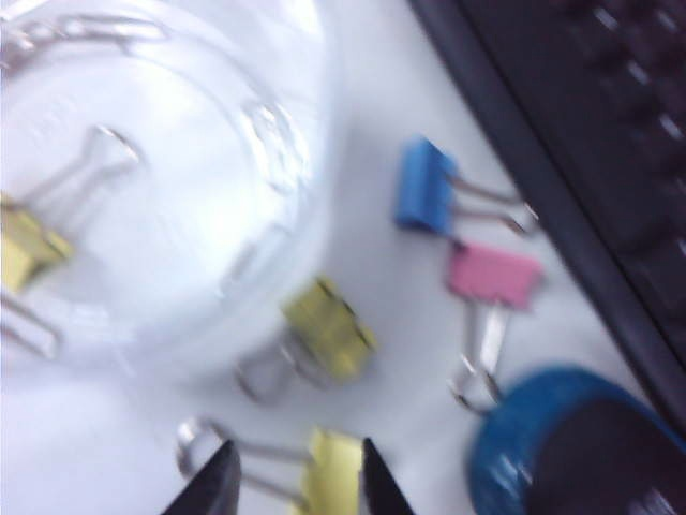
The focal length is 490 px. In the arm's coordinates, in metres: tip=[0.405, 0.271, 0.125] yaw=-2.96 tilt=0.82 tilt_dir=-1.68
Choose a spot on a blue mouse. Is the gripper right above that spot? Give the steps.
Blue mouse: pixel (567, 444)
Spot straight below the gripper: (275, 423)
Error right in the image: about 0.068 m
Error up in the image: about -0.002 m
Image right, in the arm's axes = (cos(yaw), sin(yaw)) = (cos(-2.96), sin(-2.96)) = (-0.984, -0.181)
Image up, in the arm's axes = (-sin(yaw), cos(yaw)) = (0.181, -0.984)
Move = error right * image right + error up * image up = 0.068 * (-0.984, -0.181) + (-0.002) * (0.181, -0.984) = (-0.067, -0.010) m
Target = tip + move = (0.405, 0.271) + (-0.067, -0.010) = (0.338, 0.261) m
Distance to move = sqrt((-0.067)^2 + (-0.010)^2) = 0.068 m
Lined up (within 0.02 m)? 0.068 >= 0.02, so no
